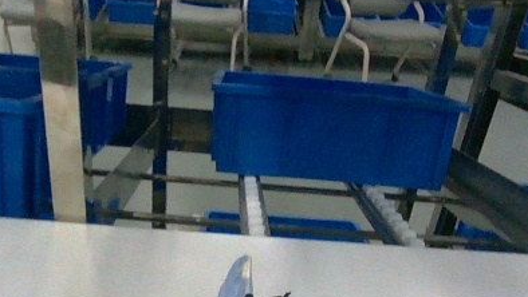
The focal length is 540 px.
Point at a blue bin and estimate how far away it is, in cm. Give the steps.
Pixel: (280, 126)
Endpoints: (213, 120), (451, 140)
Size in pixels = sqrt((451 - 213)^2 + (140 - 120)^2) = 239 px
True size ≈ 44.8 cm
Depth = focal length * true size / size in pixels = 540 * 44.8 / 239 = 101.2 cm
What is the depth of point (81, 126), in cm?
55.9
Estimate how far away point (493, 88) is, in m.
1.156
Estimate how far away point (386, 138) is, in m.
1.011
